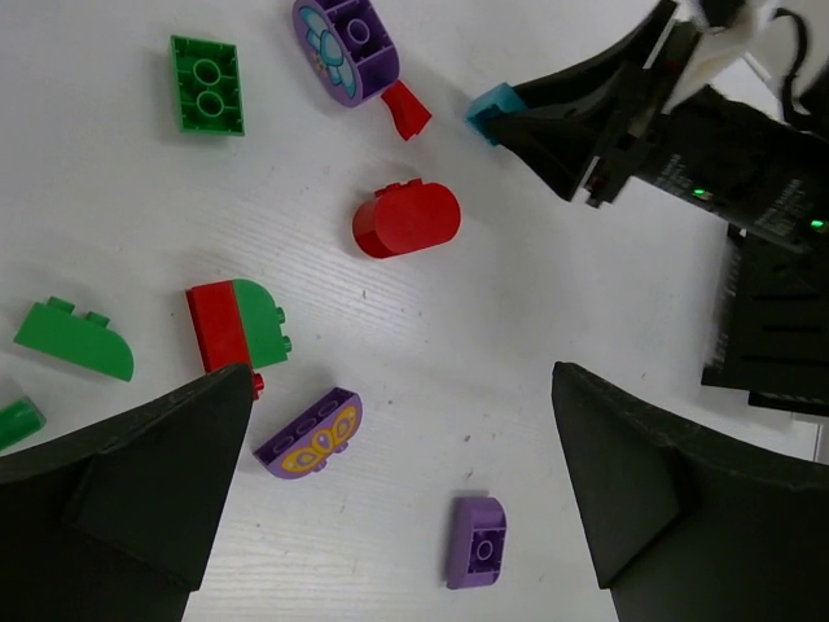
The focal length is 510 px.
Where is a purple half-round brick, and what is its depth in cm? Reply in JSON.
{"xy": [350, 48], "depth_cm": 28.5}
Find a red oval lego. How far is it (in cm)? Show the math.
Location: (412, 217)
Edges: (354, 230), (459, 204)
Span in pixels = √((459 − 354)² + (230 − 204)²) = 108 px
Actual span ≈ 6.9 cm
Depth = focal length × actual span / span in pixels = 510 × 6.9 / 108 = 32.6 cm
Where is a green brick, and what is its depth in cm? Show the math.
Location: (205, 65)
Edges: (203, 41), (211, 134)
Span in pixels = √((211 − 203)² + (134 − 41)²) = 93 px
Actual span ≈ 4.6 cm
Depth = focal length × actual span / span in pixels = 510 × 4.6 / 93 = 25.2 cm
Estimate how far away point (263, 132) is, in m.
0.293
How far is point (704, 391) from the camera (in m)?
0.526
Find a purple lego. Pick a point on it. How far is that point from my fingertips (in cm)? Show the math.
Where the fingertips would meet: at (398, 373), depth ≈ 14.9 cm
Purple lego: at (320, 433), depth ≈ 27.9 cm
Ahead = object depth − fingertip depth = 27.9 − 14.9 = 13.0 cm
Right of the fingertips ≈ -4.8 cm
Down from the fingertips ≈ 4.7 cm
Total distance = √(ahead² + right² + down²) = √(13.0² + (-4.8)² + 4.7²) = 14.6 cm
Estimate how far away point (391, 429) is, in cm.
33.7
